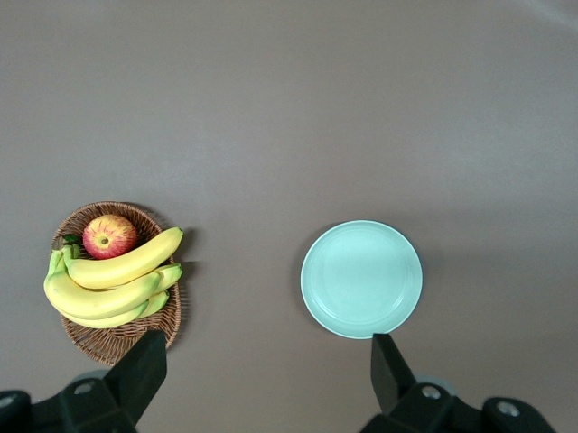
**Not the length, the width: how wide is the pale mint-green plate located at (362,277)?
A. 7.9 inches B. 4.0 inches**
A. 7.9 inches

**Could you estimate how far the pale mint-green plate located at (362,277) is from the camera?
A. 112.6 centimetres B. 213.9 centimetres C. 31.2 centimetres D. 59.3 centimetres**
D. 59.3 centimetres

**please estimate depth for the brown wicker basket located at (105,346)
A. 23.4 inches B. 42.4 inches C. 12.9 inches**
A. 23.4 inches

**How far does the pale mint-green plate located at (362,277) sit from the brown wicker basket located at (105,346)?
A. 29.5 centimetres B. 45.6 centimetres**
B. 45.6 centimetres

